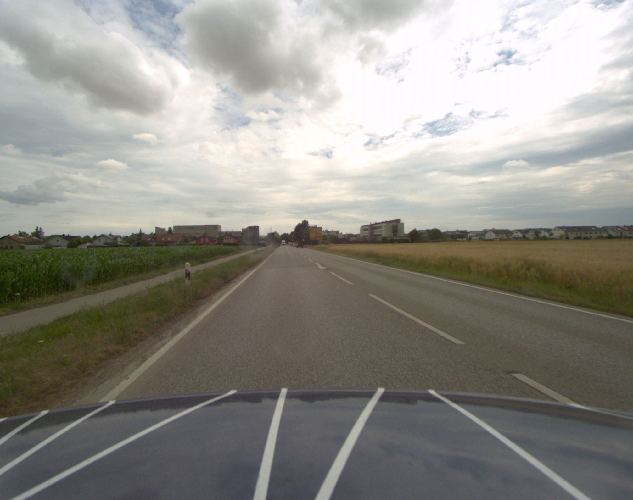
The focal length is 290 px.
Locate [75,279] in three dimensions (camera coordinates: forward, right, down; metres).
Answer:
(11.05, -10.25, 1.26)

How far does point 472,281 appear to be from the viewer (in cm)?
1166

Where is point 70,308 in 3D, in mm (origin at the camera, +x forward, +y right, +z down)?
(8076, -7632, 1809)

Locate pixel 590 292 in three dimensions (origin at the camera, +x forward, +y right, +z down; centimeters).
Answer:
(833, 700, 110)

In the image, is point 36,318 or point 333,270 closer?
point 36,318

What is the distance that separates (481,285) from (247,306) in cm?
852

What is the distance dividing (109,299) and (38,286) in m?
2.74

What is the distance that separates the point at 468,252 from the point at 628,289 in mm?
11572

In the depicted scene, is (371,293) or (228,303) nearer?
(228,303)

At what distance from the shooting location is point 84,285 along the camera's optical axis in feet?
38.4

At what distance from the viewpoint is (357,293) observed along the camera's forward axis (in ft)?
30.7

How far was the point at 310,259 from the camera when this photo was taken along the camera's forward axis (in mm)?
25893

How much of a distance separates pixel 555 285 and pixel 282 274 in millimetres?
10414

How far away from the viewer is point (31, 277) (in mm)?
9004

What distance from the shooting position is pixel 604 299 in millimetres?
8111

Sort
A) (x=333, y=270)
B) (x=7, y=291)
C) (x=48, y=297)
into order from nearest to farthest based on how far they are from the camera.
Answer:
(x=7, y=291), (x=48, y=297), (x=333, y=270)

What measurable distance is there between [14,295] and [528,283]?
17.7 meters

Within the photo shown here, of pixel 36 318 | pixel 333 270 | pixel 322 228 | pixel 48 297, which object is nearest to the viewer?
pixel 36 318

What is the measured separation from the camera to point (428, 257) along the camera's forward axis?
17743 millimetres

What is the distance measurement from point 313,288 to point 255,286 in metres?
2.24

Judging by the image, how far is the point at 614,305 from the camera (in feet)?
24.5

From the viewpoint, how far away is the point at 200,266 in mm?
23625

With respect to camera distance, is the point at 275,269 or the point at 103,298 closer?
the point at 103,298
